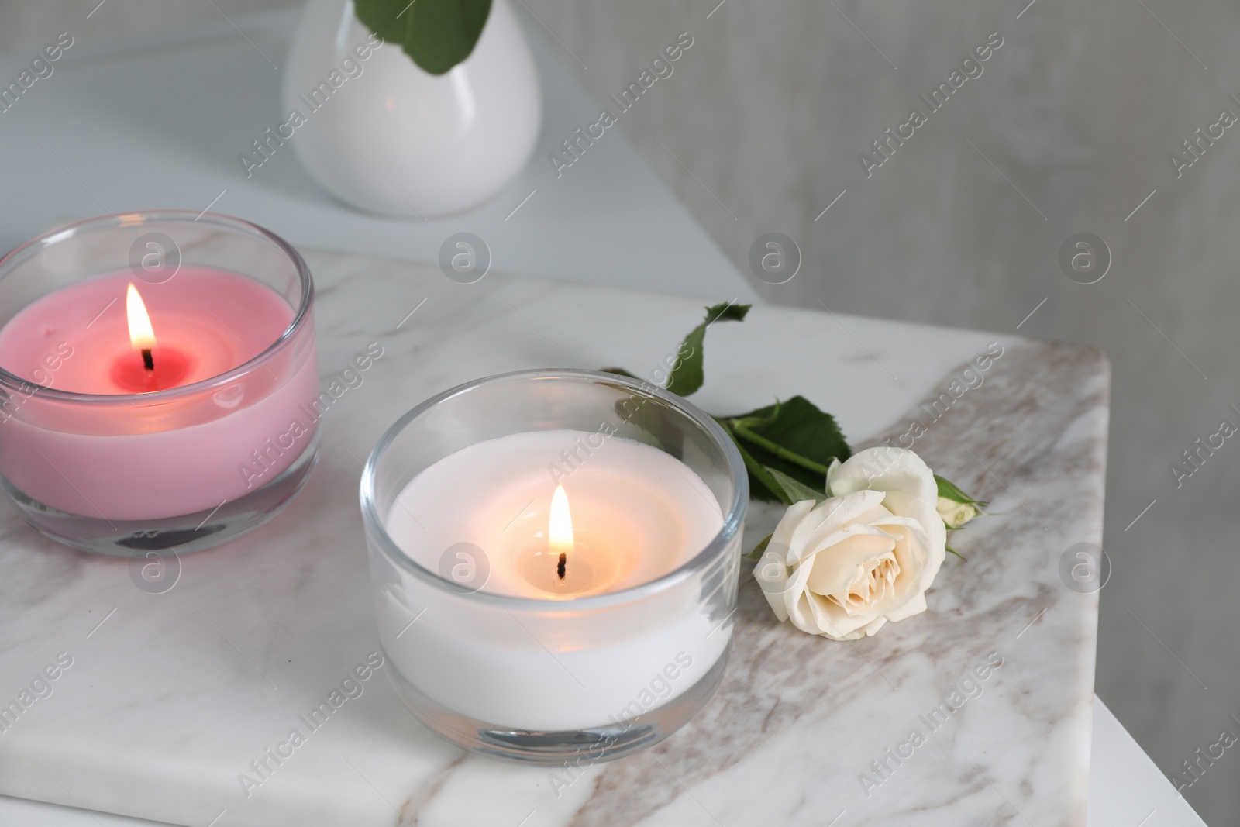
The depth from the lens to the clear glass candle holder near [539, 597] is 42.9 centimeters.
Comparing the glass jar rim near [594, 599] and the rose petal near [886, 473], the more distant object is the rose petal.
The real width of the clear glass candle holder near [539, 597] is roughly 9.3 centimeters.
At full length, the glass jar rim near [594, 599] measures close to 8.9 centimeters.
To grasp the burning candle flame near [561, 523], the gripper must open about 0.5 centimeters.
